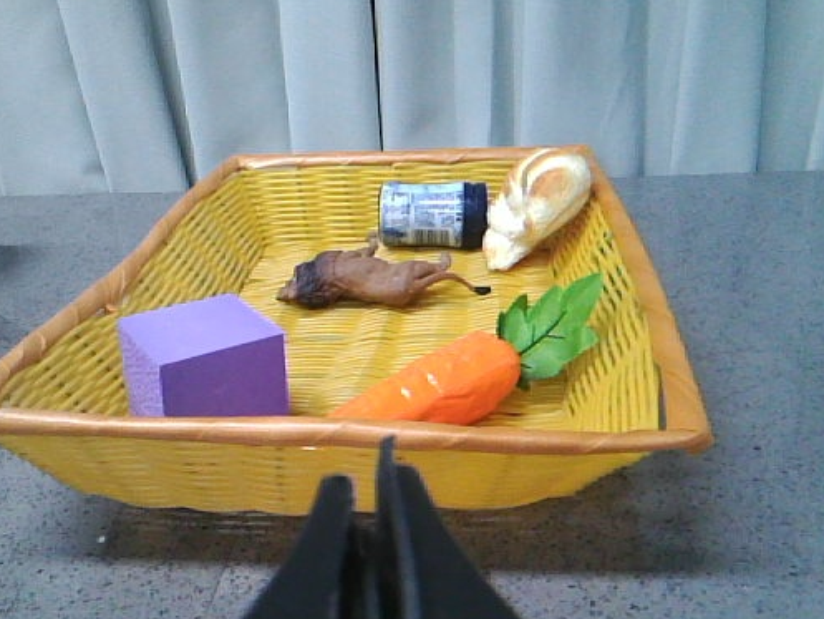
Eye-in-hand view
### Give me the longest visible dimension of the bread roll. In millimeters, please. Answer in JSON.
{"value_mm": 88}

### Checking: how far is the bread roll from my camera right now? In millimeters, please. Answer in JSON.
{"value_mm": 502}

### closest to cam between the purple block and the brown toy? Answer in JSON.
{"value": "purple block"}

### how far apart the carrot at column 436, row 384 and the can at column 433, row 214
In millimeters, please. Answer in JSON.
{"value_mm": 259}

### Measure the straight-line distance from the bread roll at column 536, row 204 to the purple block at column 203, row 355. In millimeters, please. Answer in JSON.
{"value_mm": 254}

